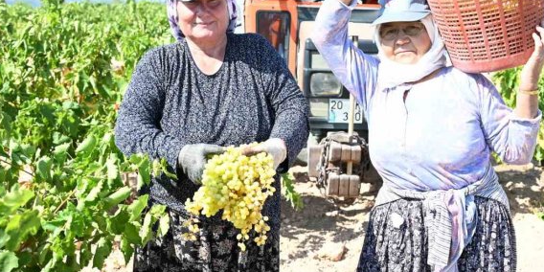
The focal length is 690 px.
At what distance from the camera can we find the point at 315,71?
5140 mm

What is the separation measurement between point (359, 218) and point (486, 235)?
2970 mm

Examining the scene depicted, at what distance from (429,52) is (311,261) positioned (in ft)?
8.17

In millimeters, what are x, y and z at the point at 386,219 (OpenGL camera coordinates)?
(399, -292, -2376)

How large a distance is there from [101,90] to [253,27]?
3.99 feet

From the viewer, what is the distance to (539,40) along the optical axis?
1983 mm

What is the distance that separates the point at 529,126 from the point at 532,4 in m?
0.39

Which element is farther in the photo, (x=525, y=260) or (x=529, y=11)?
(x=525, y=260)

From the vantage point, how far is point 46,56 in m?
4.89

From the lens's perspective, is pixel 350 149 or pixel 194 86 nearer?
pixel 194 86

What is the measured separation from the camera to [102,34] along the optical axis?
5386mm

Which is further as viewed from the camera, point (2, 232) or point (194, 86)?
point (194, 86)

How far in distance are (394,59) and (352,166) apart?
2.78 meters

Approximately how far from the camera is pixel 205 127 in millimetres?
2321

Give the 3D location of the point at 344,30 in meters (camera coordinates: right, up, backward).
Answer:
(0.24, 0.36, -2.30)

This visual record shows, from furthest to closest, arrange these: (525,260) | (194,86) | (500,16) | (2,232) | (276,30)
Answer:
(276,30) > (525,260) > (194,86) > (500,16) > (2,232)

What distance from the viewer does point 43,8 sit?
18.0ft

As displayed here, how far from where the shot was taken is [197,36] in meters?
2.29

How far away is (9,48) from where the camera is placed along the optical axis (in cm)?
490

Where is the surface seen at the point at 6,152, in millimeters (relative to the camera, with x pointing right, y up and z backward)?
(-808, -50, -2172)

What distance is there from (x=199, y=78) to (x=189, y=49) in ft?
0.36

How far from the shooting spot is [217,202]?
2002mm

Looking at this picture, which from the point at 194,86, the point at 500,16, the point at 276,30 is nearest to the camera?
the point at 500,16
